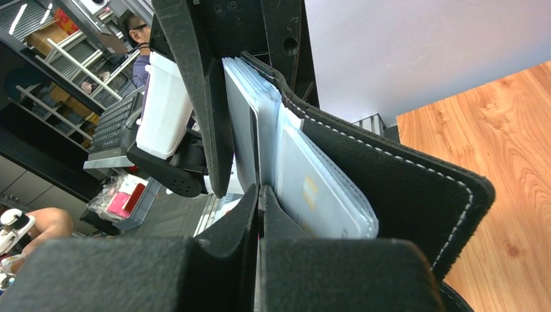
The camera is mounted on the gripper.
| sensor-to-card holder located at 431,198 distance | 7.1 cm |
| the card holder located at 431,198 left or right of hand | Right |
